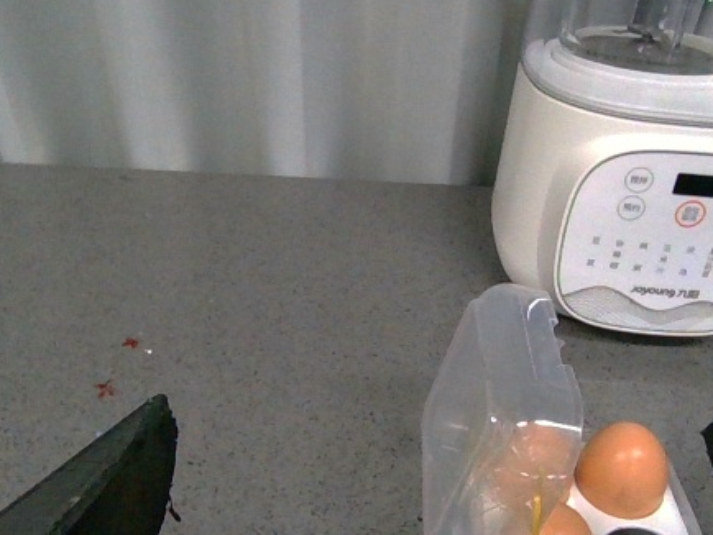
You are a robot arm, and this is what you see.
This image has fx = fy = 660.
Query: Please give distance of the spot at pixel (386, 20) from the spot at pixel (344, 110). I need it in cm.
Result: 9.5
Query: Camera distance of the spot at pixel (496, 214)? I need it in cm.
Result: 51.5
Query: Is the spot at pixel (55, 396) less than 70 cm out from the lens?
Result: Yes.
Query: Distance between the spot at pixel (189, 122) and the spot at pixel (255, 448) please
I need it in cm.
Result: 40.8
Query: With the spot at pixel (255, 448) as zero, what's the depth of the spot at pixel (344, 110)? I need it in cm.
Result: 28.6
